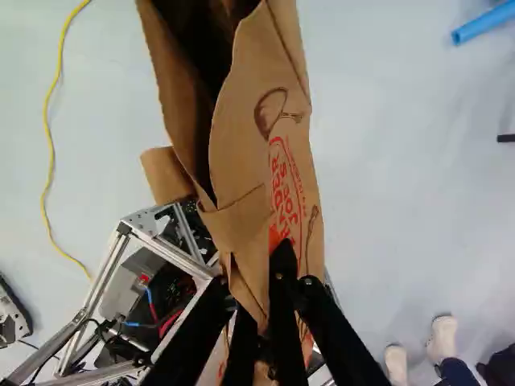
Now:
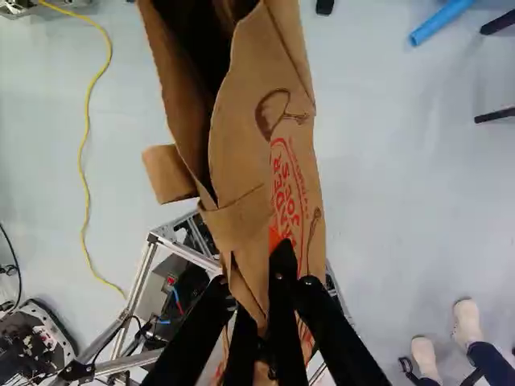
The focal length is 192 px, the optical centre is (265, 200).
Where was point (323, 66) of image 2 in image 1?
[355, 45]
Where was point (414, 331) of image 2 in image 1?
[391, 339]
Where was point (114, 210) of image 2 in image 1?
[83, 176]
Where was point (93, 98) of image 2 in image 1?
[71, 35]
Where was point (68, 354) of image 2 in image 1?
[21, 328]
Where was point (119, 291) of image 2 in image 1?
[83, 268]
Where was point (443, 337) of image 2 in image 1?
[417, 347]
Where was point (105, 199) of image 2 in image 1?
[73, 162]
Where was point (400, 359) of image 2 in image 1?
hidden
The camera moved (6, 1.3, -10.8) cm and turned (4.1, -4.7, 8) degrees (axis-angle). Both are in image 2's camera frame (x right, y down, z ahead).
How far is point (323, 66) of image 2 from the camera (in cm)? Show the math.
In image 1: (355, 45)
Lens distortion: small
Without the rotation = (355, 45) rotated by (-4.1, 4.7, -8) degrees = (348, 50)
Shift in x = 348 − 323 = 25 px
Pixels from centre = 348 − 265 = 83 px
Depth = (focal length × move right − pixels from centre × move ahead) / shift = (192 × 6 − 83 × (-10.8)) / 25 = (1152 − (-896.4)) / 25 = 2048.4 / 25 = 81.9 cm
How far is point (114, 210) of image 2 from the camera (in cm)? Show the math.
In image 1: (83, 176)
Lens distortion: small
Without the rotation = (83, 176) rotated by (-4.1, 4.7, -8) degrees = (111, 214)
Shift in y = 214 − 210 = 4 px, too small to triangulate
Depth ≈ 108.5 cm
